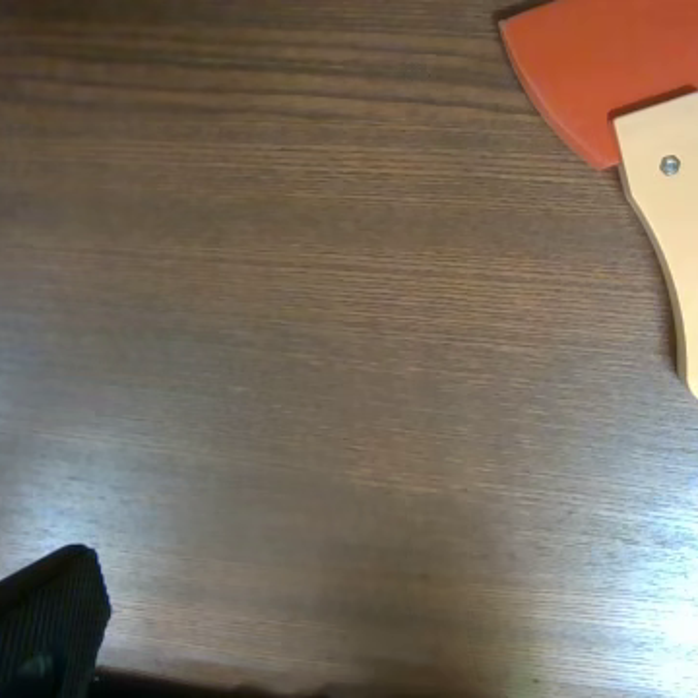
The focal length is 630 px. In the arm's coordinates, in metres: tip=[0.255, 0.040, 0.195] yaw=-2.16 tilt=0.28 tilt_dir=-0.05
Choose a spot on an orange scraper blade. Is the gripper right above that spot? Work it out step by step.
Orange scraper blade: pixel (609, 57)
Going straight down, the gripper lands at: (466, 339)
Gap right in the image ≈ 0.056 m
Gap up in the image ≈ 0.120 m
Image right, in the arm's axes = (cos(yaw), sin(yaw)) = (cos(-2.16), sin(-2.16)) = (-0.556, -0.831)
Image up, in the arm's axes = (-sin(yaw), cos(yaw)) = (0.831, -0.556)
Move = gap right · image right + gap up · image up = 0.056 · (-0.556, -0.831) + 0.120 · (0.831, -0.556) = (0.069, -0.113) m
Goal = tip + move = (0.255, 0.040) + (0.069, -0.113) = (0.324, -0.073) m
Length of the move = √(0.069² + (-0.113)²) = 0.132 m
Lined up (within 0.02 m)? 0.132 ≥ 0.02, so no
